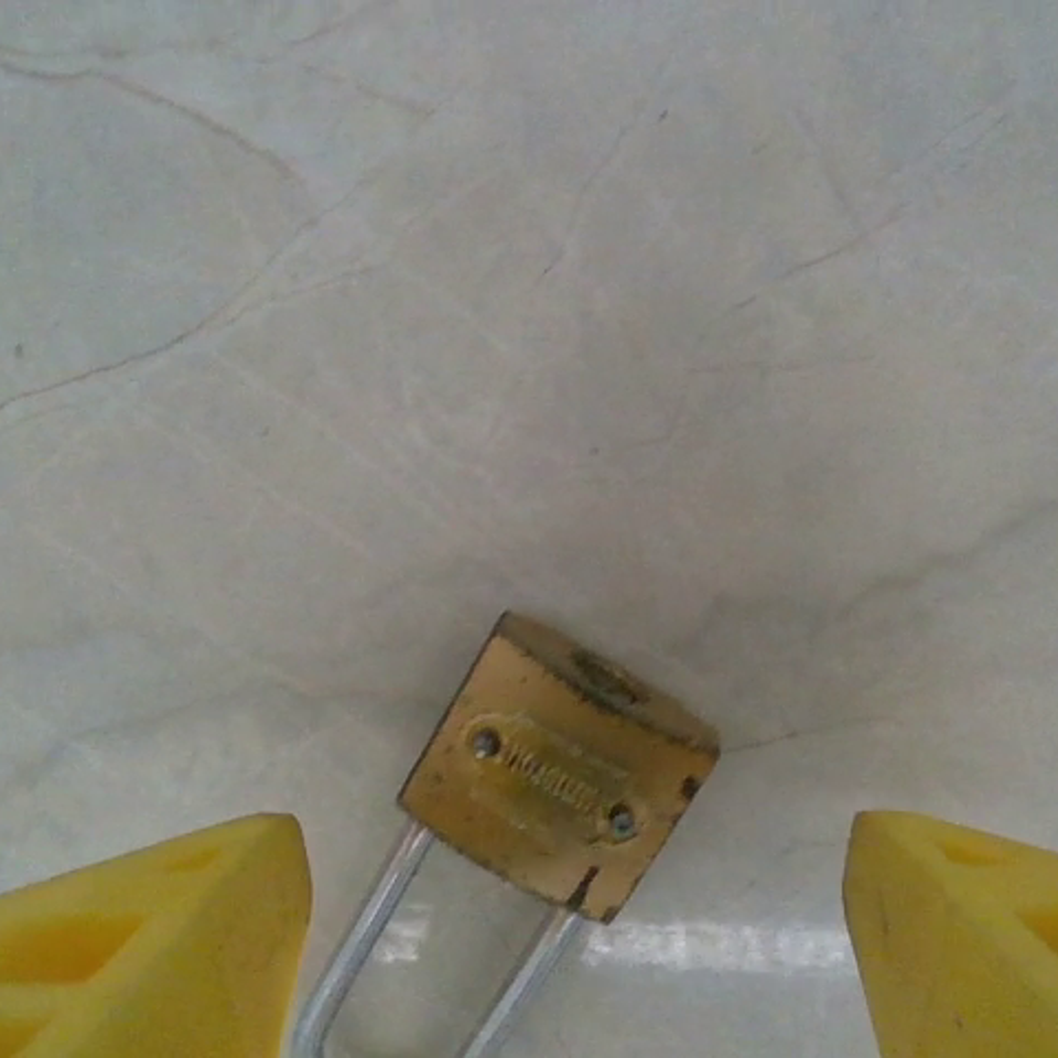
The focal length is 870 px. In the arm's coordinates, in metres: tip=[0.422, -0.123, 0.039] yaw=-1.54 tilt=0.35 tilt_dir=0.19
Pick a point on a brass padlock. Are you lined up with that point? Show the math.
Brass padlock: at (558, 763)
Going straight down, the gripper lands at: (576, 843)
Offset right in the picture ≈ -0.002 m
Offset up in the picture ≈ 0.010 m
Picture right, in the arm's axes = (cos(yaw), sin(yaw)) = (cos(-1.54), sin(-1.54)) = (0.031, -1.000)
Picture up, in the arm's axes = (-sin(yaw), cos(yaw)) = (1.000, 0.031)
Move = offset right * picture right + offset up * picture up = -0.002 * (0.031, -1.000) + 0.010 * (1.000, 0.031) = (0.010, 0.002) m
New position = tip + move = (0.422, -0.123) + (0.010, 0.002) = (0.432, -0.121) m
Distance to move = sqrt(0.010^2 + 0.002^2) = 0.010 m
Lined up (within 0.02 m)? 0.010 < 0.02, so yes
